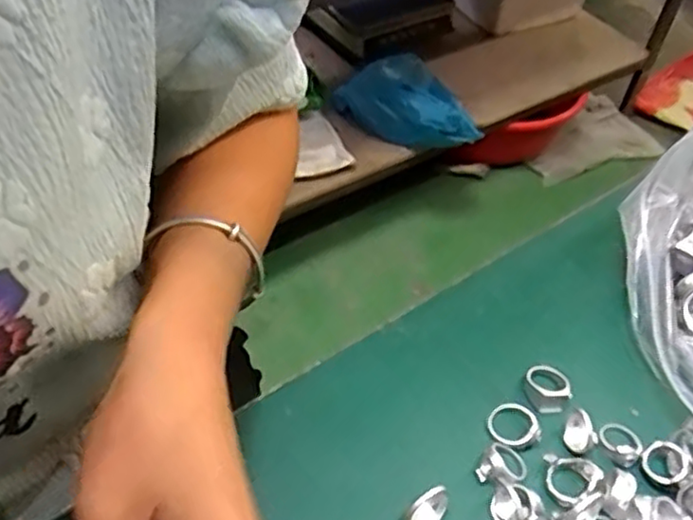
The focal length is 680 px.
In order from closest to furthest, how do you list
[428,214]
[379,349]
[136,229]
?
[136,229]
[379,349]
[428,214]

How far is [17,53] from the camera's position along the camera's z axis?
0.641 ft

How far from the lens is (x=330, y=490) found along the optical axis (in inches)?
12.34

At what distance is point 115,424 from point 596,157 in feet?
5.257

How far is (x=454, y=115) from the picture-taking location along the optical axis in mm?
1280

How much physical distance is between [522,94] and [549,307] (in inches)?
50.45

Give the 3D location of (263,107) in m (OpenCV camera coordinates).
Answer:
(-0.044, -0.080, 0.355)

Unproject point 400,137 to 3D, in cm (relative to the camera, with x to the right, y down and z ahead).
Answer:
(10.1, -22.8, 125.8)

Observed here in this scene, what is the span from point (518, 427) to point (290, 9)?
0.225 m

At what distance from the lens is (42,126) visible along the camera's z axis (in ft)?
0.670

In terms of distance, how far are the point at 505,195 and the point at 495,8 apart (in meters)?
0.469

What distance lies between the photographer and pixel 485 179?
5.014ft

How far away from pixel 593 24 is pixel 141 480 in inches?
66.07

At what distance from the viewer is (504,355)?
1.209ft

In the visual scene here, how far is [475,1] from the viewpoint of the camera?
162.3 centimetres

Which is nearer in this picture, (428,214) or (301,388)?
(301,388)

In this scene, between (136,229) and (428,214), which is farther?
(428,214)

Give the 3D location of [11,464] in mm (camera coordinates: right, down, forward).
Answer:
(-155, 95, 314)

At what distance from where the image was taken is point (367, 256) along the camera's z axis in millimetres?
1403

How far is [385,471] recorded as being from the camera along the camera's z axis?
0.324 meters

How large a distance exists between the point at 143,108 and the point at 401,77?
3.525 feet

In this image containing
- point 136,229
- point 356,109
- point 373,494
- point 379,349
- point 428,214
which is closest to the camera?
point 136,229

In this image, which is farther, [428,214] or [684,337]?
[428,214]
